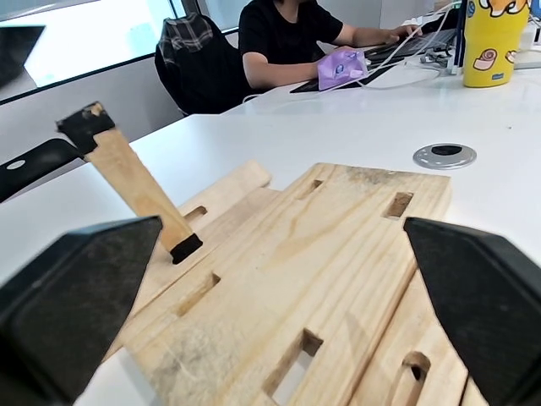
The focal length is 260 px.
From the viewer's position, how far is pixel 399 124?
38.2cm

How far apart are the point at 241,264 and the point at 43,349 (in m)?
0.142

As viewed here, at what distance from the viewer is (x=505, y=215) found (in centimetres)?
19.6

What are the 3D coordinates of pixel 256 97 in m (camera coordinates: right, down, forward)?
(-0.055, -0.385, 0.833)

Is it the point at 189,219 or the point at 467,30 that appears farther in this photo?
the point at 467,30

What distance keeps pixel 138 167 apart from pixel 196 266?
86mm

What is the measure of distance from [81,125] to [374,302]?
0.701 ft

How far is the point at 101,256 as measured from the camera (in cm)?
6.3

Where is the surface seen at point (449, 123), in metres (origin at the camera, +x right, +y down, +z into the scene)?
(0.236, -0.125, 0.345)

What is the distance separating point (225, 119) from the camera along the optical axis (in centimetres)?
68.9

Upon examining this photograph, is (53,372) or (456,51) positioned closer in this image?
(53,372)

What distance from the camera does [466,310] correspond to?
6.2 cm

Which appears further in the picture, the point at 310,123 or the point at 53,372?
the point at 310,123

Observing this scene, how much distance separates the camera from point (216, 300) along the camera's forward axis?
0.167 meters

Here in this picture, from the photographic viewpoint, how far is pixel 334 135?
0.415 m

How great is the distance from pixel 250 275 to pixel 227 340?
4.6cm

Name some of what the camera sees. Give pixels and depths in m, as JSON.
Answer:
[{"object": "tilted slat", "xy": [134, 181], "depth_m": 0.190}]

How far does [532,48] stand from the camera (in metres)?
0.432
